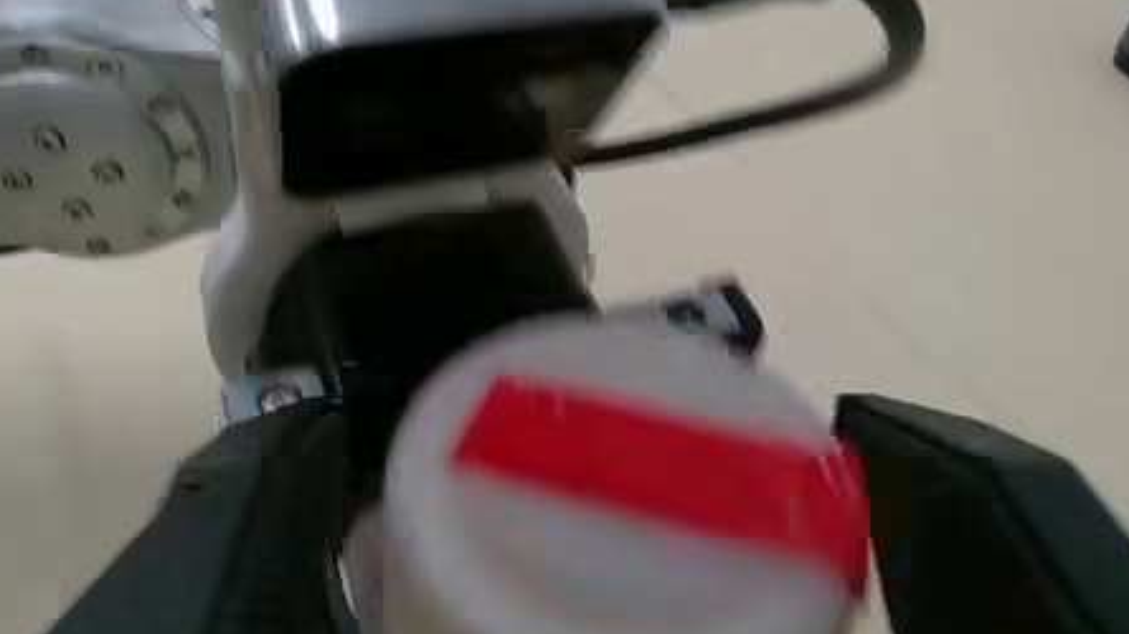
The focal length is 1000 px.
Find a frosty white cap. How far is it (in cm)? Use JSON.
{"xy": [625, 513], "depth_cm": 8.1}
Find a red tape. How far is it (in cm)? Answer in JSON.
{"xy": [749, 488], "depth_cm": 8.3}
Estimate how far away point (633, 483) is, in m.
0.083
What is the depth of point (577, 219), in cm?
15.0
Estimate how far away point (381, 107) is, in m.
0.104
